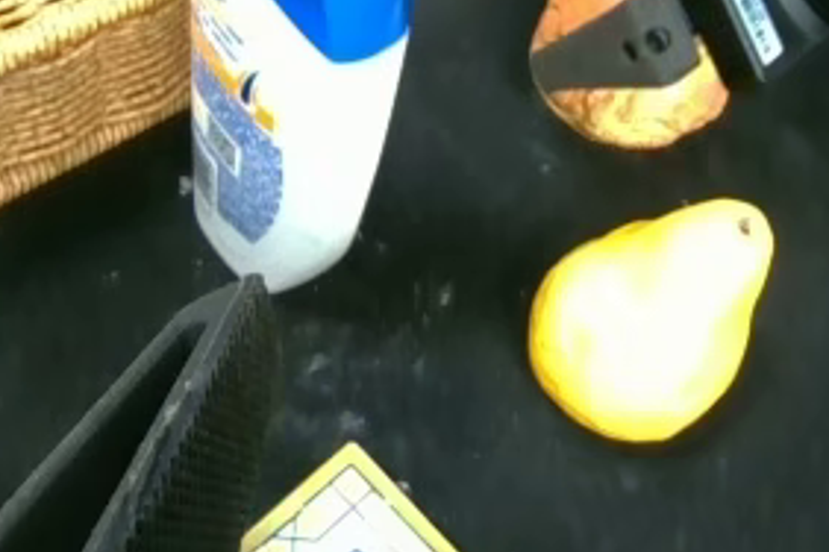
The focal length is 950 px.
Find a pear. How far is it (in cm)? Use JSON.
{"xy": [645, 324], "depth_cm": 28.1}
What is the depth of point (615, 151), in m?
0.365
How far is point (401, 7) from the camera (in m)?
0.189
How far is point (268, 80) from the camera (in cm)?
20.2
